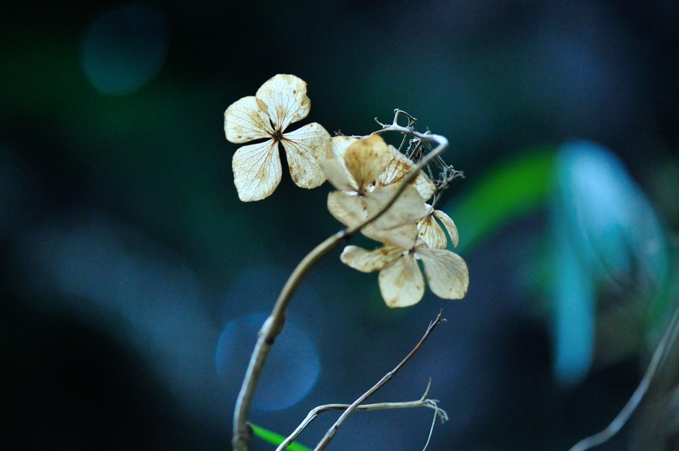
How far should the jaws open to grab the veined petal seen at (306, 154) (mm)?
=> 10
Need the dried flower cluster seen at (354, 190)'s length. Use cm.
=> 6.7
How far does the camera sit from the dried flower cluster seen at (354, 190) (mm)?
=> 134
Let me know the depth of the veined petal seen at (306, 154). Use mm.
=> 154
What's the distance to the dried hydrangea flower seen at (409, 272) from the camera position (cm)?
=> 13.9
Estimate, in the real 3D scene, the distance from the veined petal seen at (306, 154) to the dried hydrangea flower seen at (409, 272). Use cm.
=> 4.0
